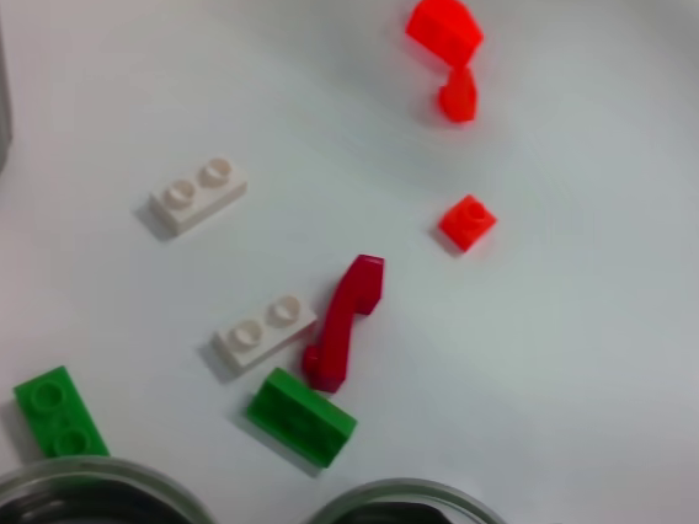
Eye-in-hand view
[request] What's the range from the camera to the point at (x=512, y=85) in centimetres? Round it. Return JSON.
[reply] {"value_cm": 34}
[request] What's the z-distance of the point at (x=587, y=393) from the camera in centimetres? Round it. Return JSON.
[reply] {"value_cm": 28}
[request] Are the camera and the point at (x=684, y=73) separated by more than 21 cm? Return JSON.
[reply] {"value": true}
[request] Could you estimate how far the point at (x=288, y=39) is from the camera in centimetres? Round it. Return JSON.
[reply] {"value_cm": 32}
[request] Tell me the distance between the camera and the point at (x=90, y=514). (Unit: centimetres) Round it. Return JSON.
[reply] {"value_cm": 20}
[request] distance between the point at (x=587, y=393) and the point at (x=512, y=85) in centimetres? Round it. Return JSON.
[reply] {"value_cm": 15}
